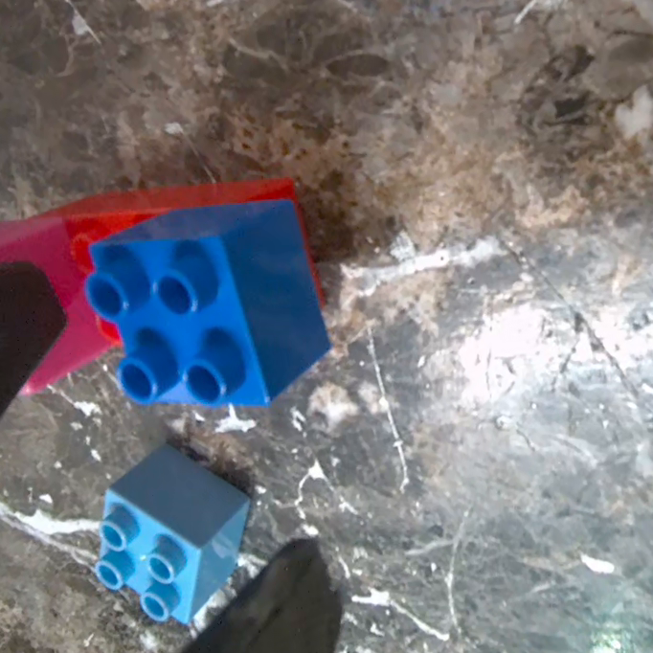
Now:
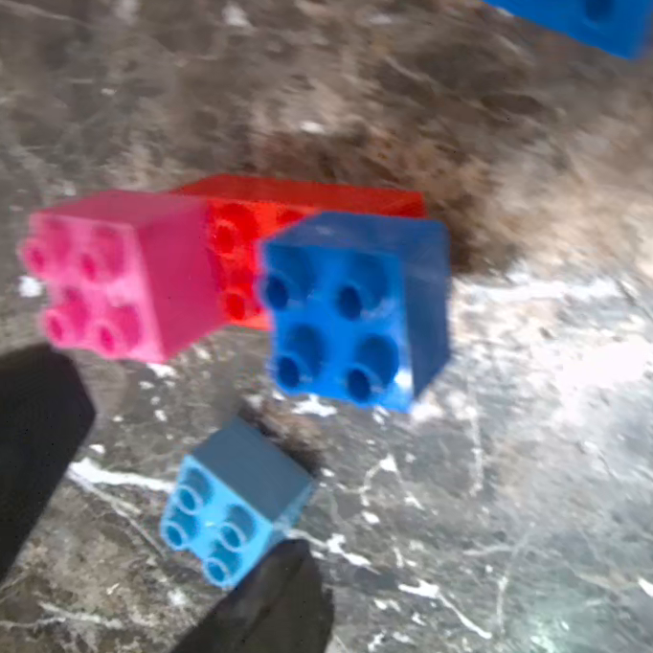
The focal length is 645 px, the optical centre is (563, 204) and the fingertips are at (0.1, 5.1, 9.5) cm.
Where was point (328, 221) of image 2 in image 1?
[169, 218]
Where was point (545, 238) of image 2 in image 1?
[420, 206]
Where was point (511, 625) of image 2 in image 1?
[466, 623]
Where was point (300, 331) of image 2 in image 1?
[144, 336]
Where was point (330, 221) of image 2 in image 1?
[174, 218]
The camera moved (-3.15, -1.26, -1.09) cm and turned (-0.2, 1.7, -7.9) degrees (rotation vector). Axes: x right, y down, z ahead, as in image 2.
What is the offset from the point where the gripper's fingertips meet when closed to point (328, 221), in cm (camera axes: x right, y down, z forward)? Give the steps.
Match in image 1: (169, 218)
Lens distortion: small
Corrected for the turn = (169, 218) rotated by (0.2, -1.7, 7.9) degrees = (144, 159)
Disparity in x = 144 − 328 = -184 px
Pixels from centre = 144 − 563 = -419 px
Depth = (focal length × move right − pixels from centre × move ahead) / disparity = (645 × (-3.15) − (-419) × (-1.09)) / (-184) = (-2031.75 − 456.71) / (-184) = -2488.46 / (-184) = 13.5 cm
Right of the camera = (x − centre x) × depth / focal length = (328 − 563) × 13.5 / 645 = -4.9 cm
Down from the camera = (y − centre y) × depth / focal length = (221 − 204) × 13.5 / 645 = 0.4 cm
From the fingertips = (right, down, depth) − fingertips = (-4.9, 0.4, 13.5) − (0.1, 5.1, 9.5) = (-5.0, -4.7, 4.0) cm
Would the fingertips close on that exact spot? no
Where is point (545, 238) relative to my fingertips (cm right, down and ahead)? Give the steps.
Match in image 1: (420, 206)
Lens distortion: small
Corrected for the turn = (420, 206) rotated by (0.2, -1.7, 7.9) degrees = (401, 183)
Disparity in x = 401 − 545 = -144 px
Pixels from centre = 401 − 563 = -162 px
Depth = (focal length × move right − pixels from centre × move ahead) / disparity = (645 × (-3.15) − (-162) × (-1.09)) / (-144) = (-2031.75 − 176.58) / (-144) = -2208.33 / (-144) = 15.3 cm
Right of the camera = (x − centre x) × depth / focal length = (545 − 563) × 15.3 / 645 = -0.4 cm
Down from the camera = (y − centre y) × depth / focal length = (238 − 204) × 15.3 / 645 = 0.8 cm
From the fingertips = (right, down, depth) − fingertips = (-0.4, 0.8, 15.3) − (0.1, 5.1, 9.5) = (-0.5, -4.3, 5.8) cm
Would the fingertips close on that exact spot? no
